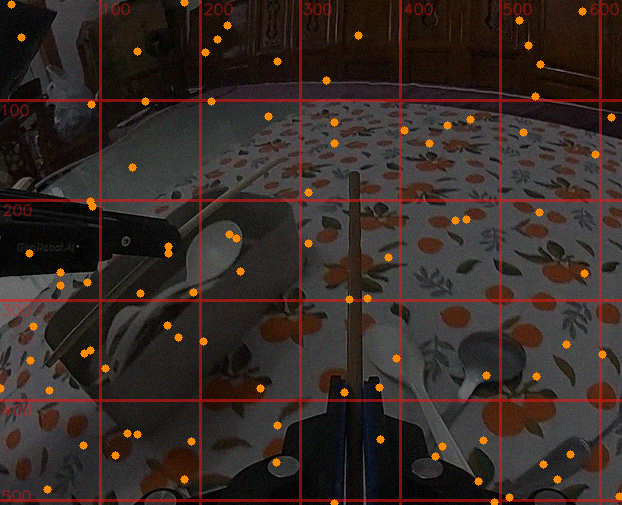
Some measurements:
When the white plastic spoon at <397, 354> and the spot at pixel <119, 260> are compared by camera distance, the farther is the spot at pixel <119, 260>.
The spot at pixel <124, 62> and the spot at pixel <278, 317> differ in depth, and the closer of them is the spot at pixel <278, 317>.
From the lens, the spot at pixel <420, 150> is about 48.7 cm away.
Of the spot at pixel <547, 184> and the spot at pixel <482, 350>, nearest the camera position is the spot at pixel <482, 350>.
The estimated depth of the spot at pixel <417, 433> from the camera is 8.9 cm.
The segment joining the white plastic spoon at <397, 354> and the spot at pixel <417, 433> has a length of 15.8 cm.
